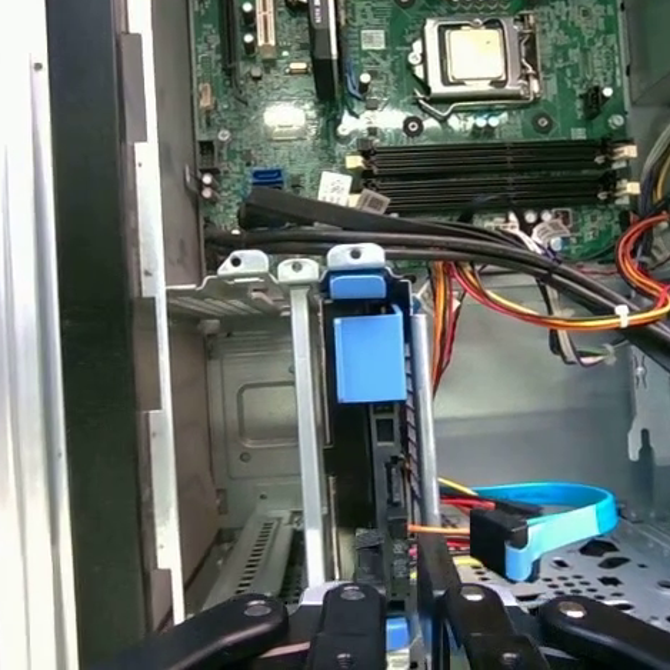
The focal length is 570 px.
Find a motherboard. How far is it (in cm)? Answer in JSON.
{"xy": [435, 102], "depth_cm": 31.7}
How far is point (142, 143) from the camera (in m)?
0.160
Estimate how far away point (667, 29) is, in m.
0.296
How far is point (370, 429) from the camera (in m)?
0.176
